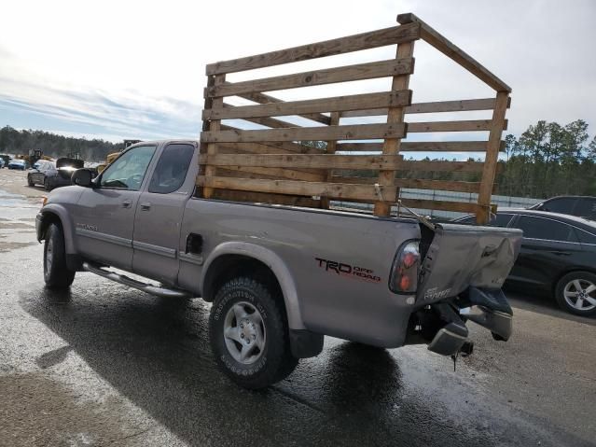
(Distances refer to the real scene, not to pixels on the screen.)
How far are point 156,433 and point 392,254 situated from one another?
5.86ft

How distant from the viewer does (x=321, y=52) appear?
3.28 m

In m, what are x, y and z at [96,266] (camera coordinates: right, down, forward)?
(-2.30, 0.49, 5.13)

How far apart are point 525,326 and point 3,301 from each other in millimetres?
6351

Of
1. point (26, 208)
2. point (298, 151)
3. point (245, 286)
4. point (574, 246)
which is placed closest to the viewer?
point (245, 286)

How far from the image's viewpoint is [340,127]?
3130 mm

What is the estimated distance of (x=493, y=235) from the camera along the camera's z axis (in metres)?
3.44

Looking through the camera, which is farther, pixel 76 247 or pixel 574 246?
pixel 574 246

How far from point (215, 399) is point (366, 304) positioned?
1.33 m

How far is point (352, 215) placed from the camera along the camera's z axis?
2823 millimetres

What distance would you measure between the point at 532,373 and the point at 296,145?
3277mm

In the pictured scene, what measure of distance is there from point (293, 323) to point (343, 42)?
1975 millimetres

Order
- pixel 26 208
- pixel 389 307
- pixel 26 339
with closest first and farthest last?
1. pixel 389 307
2. pixel 26 339
3. pixel 26 208

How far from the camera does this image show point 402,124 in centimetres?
280

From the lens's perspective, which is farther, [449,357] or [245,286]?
[449,357]

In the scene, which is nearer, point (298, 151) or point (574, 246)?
point (298, 151)

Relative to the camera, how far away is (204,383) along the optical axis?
11.3 feet

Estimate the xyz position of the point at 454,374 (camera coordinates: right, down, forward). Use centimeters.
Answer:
(145, 139, 414)

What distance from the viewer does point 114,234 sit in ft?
15.4

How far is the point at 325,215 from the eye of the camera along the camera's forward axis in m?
2.94

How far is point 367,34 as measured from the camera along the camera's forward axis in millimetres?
2991

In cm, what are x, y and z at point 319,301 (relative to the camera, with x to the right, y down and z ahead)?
(14, 51, 293)

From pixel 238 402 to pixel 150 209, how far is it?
204 centimetres
